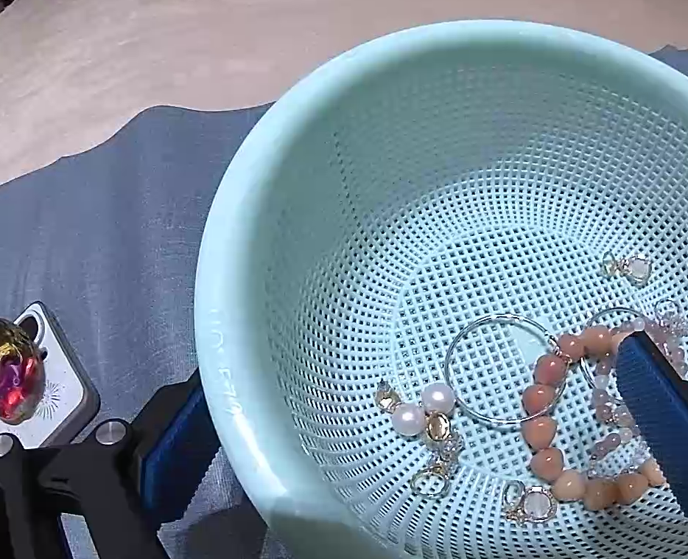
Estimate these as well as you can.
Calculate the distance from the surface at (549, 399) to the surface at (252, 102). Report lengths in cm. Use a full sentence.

From the surface at (549, 399) to the surface at (252, 102) it is 25.8 centimeters.

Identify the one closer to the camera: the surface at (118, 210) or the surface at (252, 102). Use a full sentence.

Of the surface at (118, 210) and the surface at (252, 102), the lower depth value goes to the surface at (118, 210).

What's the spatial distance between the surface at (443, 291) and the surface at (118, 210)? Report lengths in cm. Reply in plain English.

Straight-line distance, the surface at (443, 291) to the surface at (118, 210): 18.0 centimeters.

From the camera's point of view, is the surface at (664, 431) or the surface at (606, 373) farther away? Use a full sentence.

Of the surface at (606, 373) and the surface at (664, 431), the one with the larger depth is the surface at (606, 373).

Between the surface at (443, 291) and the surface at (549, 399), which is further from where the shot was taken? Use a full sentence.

Between the surface at (549, 399) and the surface at (443, 291), the one lying at greater depth is the surface at (443, 291).

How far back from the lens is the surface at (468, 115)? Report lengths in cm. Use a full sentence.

Along the camera's viewing axis, the surface at (468, 115) is 17.9 centimeters out.

